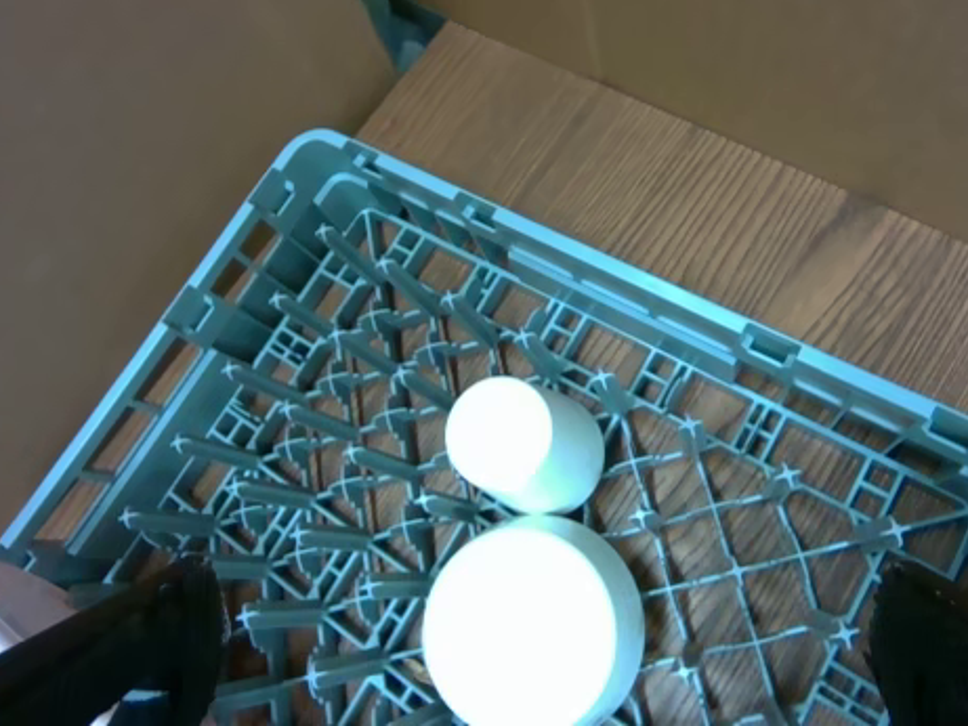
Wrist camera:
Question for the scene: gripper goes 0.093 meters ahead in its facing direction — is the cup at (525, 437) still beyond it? yep
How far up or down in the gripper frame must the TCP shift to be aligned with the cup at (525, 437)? 113 millimeters down
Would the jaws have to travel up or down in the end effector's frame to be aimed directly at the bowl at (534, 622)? down
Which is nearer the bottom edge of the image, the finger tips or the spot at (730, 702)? the spot at (730, 702)
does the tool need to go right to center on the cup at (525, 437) nope
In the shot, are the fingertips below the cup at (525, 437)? yep
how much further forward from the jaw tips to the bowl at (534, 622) approximately 177 millimeters
